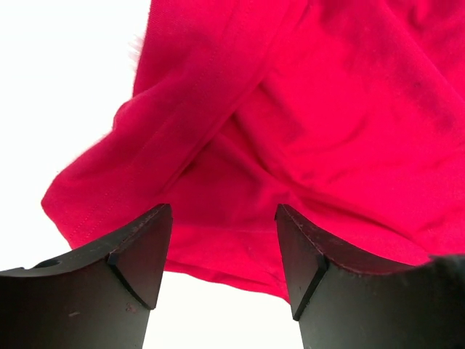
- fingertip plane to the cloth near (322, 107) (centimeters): 5.6
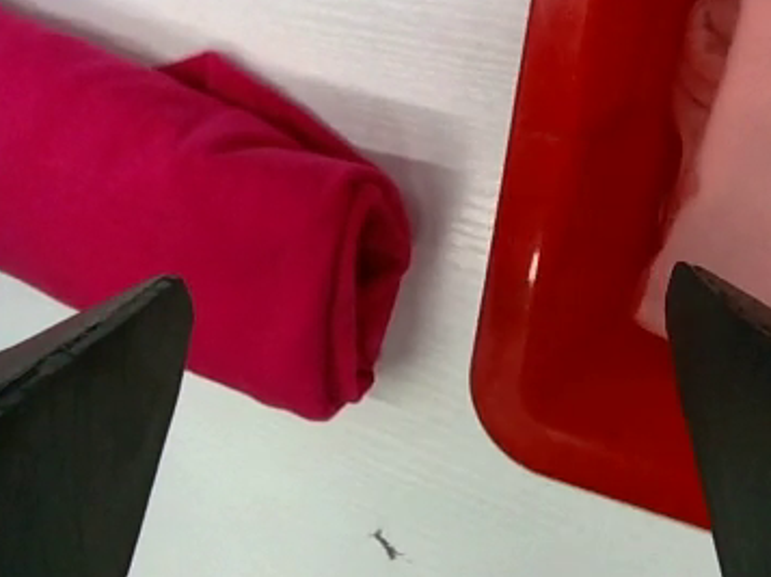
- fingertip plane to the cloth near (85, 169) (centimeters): 8.6
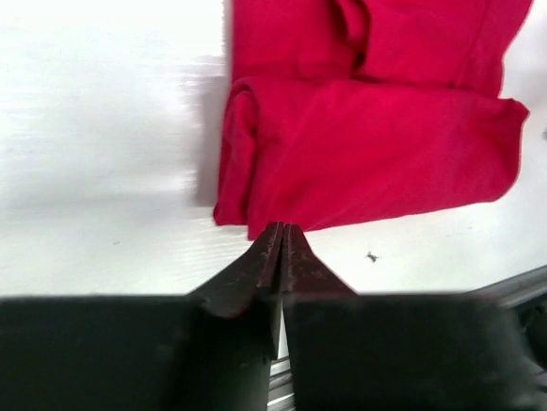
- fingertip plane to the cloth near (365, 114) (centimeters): 6.3
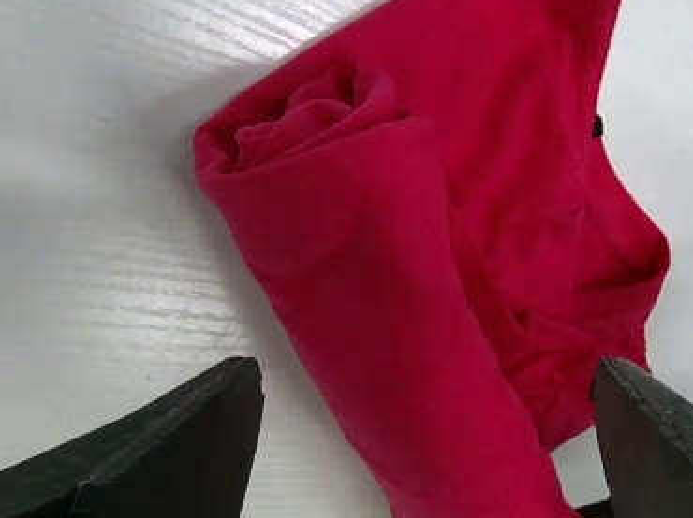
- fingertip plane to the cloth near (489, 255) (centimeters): 10.6
